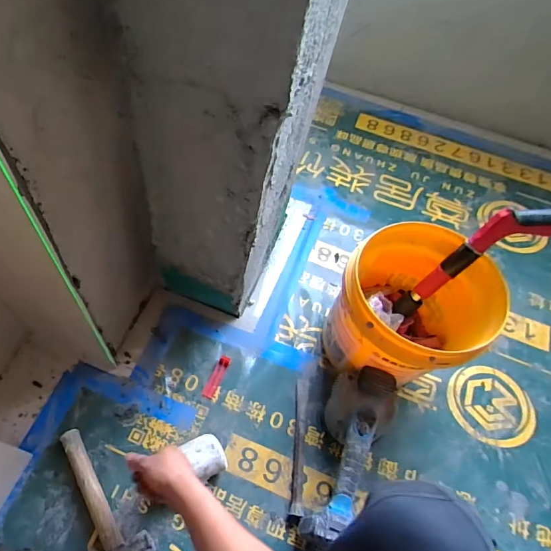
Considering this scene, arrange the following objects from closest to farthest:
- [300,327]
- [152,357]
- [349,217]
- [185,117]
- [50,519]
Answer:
[185,117]
[50,519]
[152,357]
[300,327]
[349,217]

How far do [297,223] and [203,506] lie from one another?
696 millimetres

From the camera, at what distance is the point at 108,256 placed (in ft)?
1.941

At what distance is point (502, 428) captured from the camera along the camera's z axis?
0.813 metres

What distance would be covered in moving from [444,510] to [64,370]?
26.15 inches

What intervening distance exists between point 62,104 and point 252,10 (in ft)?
0.648

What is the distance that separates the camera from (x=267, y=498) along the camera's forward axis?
0.670 meters

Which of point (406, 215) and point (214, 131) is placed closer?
point (214, 131)

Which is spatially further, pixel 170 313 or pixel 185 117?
pixel 170 313

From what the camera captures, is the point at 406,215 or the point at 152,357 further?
the point at 406,215

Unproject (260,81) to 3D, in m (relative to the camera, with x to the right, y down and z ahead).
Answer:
(-0.019, -0.190, 0.424)

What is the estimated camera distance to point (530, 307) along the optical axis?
1.002 m

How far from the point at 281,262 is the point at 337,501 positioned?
19.93 inches

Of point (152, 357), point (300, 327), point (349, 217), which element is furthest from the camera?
point (349, 217)

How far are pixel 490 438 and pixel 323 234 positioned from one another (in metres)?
0.534

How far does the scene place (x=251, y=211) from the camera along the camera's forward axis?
582mm

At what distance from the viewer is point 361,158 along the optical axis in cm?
114.7

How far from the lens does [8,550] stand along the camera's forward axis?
21.81 inches

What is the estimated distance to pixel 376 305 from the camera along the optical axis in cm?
72.6

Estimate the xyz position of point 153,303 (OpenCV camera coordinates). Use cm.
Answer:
(-26.0, 6.0, 81.4)

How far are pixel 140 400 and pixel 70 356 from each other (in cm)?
16.7

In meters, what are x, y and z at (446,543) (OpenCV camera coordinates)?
(0.131, 0.210, 0.317)

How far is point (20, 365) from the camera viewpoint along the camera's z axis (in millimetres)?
707
